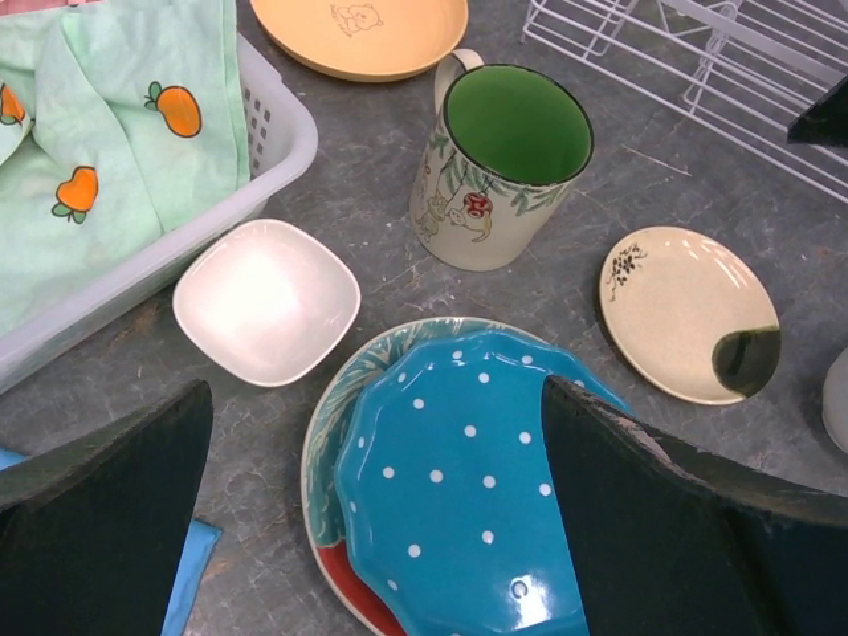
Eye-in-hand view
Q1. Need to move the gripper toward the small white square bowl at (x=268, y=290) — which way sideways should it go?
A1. left

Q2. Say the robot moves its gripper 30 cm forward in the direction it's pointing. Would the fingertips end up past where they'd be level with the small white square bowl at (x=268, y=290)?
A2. Yep.

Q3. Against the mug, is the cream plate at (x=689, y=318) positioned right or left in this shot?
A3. right

